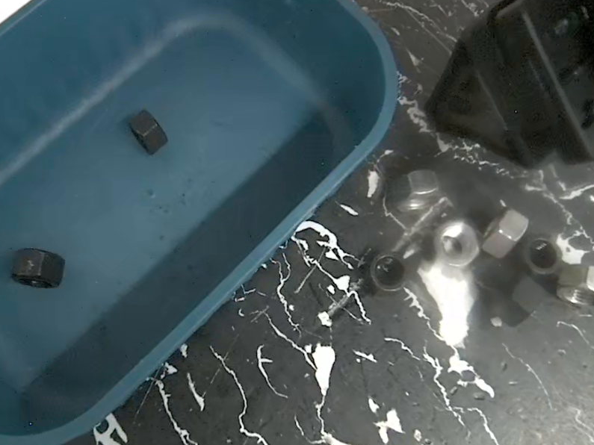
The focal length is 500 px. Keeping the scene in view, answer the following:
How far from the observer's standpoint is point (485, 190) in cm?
29.1

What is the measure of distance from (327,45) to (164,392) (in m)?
0.188

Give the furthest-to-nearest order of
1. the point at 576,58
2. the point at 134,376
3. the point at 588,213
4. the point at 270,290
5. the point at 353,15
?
the point at 588,213
the point at 270,290
the point at 353,15
the point at 576,58
the point at 134,376

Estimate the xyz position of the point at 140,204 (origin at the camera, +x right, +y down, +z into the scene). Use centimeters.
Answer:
(-8.8, -0.9, 27.6)

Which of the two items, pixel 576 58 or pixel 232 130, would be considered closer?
pixel 576 58

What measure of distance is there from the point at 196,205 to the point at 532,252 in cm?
18.3

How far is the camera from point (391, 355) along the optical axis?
0.259 meters

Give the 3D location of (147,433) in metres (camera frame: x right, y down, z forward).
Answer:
(-0.075, 0.098, 0.240)

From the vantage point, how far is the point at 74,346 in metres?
0.249

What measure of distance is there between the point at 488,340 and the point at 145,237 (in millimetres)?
188

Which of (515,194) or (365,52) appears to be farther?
(515,194)

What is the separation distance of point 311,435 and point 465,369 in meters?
0.085

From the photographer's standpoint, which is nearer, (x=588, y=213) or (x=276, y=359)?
(x=276, y=359)

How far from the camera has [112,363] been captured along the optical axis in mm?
247

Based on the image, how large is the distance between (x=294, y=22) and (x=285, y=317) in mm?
149

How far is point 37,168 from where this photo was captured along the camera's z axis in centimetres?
28.0

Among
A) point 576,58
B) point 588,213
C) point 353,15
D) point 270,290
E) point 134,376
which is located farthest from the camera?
point 588,213

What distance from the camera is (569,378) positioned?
0.260 metres

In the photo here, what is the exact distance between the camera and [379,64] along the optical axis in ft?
0.782

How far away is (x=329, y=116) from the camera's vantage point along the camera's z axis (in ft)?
0.974

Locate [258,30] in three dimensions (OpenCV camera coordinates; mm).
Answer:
(-24, -107, 307)

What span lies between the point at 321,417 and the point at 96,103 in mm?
209

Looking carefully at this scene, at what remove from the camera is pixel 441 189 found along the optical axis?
0.952 ft
